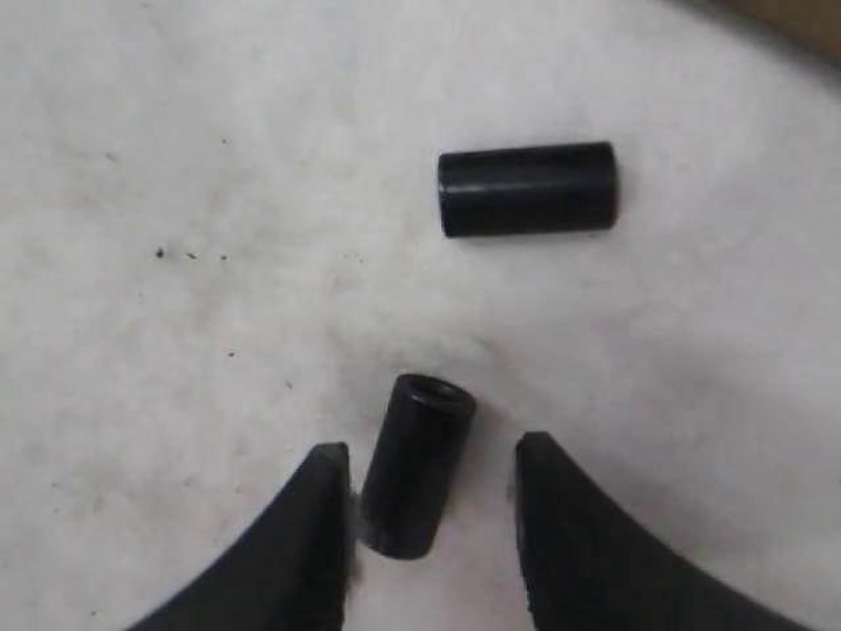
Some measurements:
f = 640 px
Input: If you slide a card upward over the picture from the bottom, which of the white worktop near (159, 159) or the short black sleeve near (409, 490) disappears later?
Output: the white worktop
Input: When the white worktop near (159, 159) is dragged toward the photo's centre, which side of it trails, right or left?
Output: left
Input: If you number the objects in this photo along a horizontal line so that the short black sleeve near (409, 490) gets a larger number than the white worktop near (159, 159), do you start counting from the right or left?
Output: left
